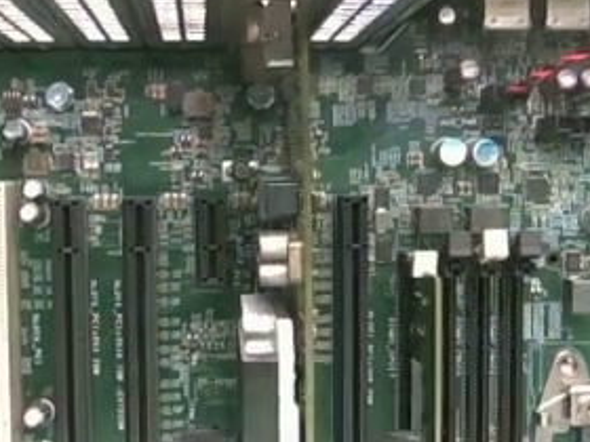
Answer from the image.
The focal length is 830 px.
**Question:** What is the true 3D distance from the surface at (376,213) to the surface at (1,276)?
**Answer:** Approximately 11.0 cm.

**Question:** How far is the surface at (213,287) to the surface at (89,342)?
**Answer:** Approximately 4.0 cm.

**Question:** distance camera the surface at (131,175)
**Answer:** Approximately 24.2 cm.

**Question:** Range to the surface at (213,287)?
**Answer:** Approximately 24.4 cm.

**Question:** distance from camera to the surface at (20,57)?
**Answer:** Approximately 23.7 cm.

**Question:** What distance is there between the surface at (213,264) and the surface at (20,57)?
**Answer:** Approximately 8.3 cm.

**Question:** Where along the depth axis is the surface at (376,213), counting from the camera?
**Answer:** Approximately 24.9 cm.

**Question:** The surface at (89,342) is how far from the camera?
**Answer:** Approximately 24.2 cm.

